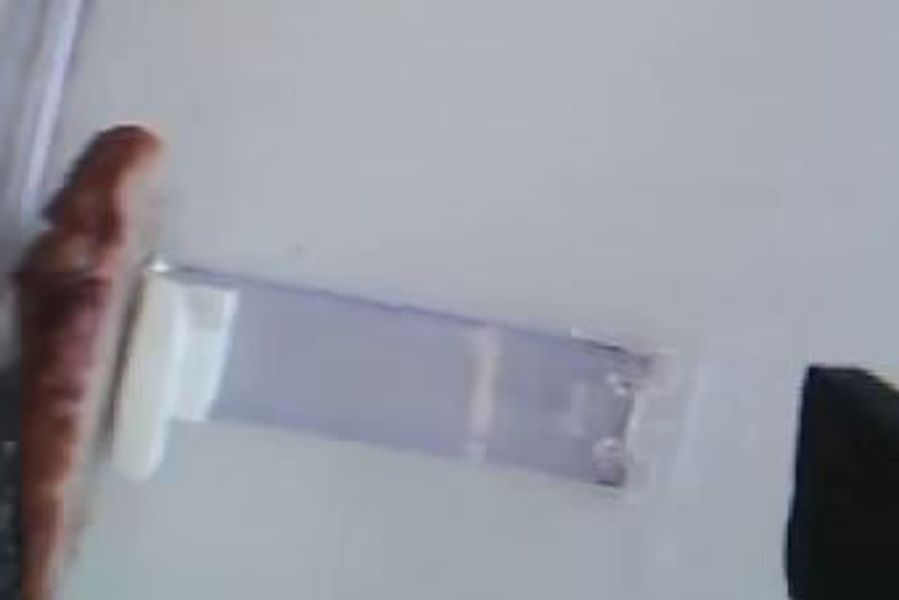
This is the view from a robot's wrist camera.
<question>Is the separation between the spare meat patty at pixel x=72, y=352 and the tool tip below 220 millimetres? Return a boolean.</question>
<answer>true</answer>
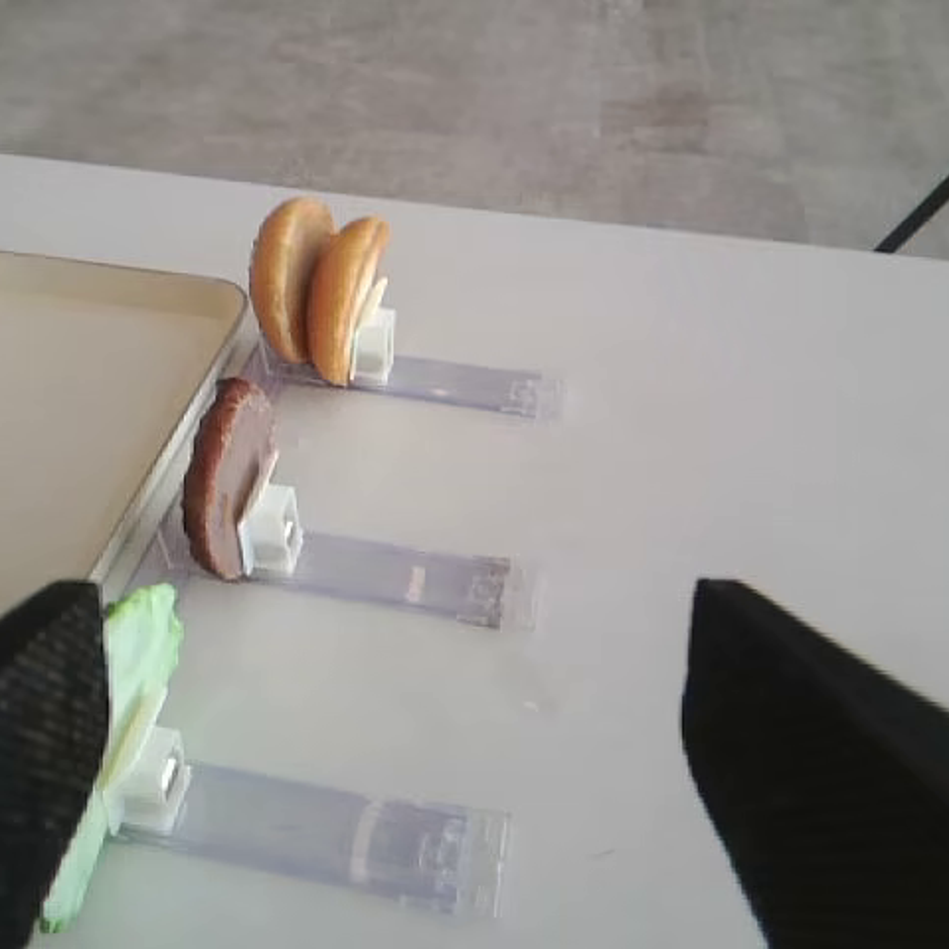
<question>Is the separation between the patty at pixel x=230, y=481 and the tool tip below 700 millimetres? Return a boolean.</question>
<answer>true</answer>
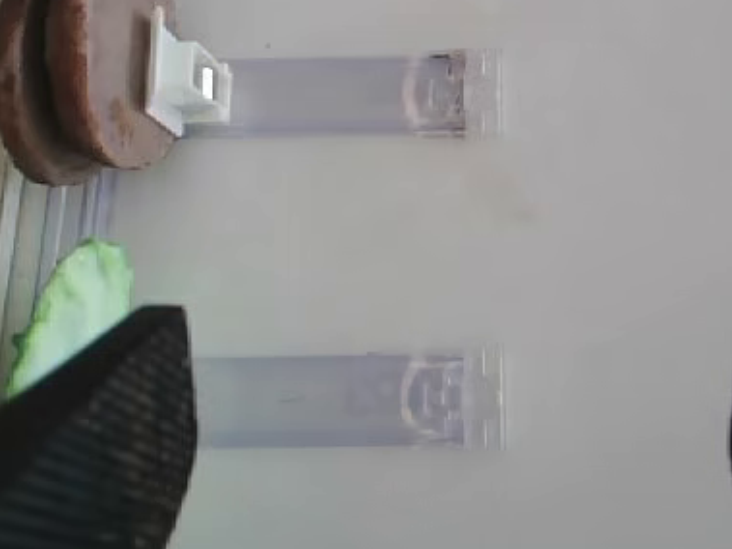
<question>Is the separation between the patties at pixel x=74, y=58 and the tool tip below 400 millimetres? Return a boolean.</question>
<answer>true</answer>
